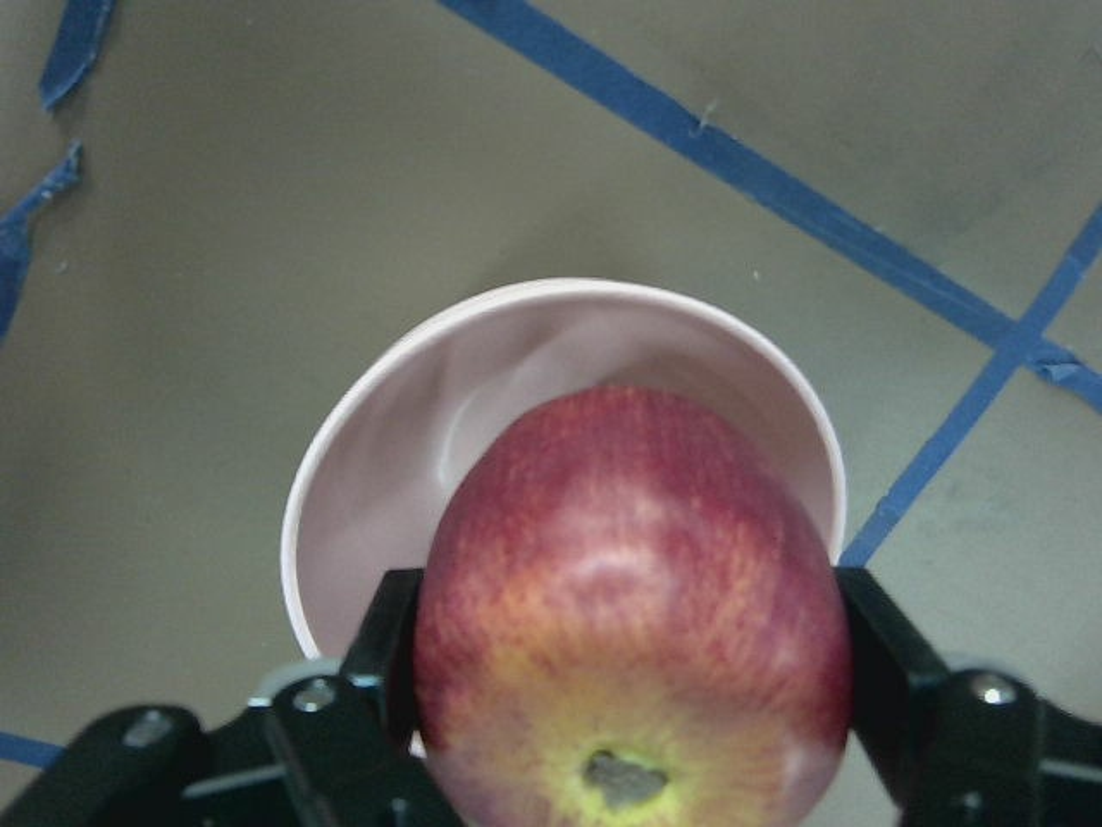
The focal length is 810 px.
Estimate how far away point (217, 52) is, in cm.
17.2
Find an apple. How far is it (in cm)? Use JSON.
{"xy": [632, 641], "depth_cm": 10.5}
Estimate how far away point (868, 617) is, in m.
0.128
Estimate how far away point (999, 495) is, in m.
0.255
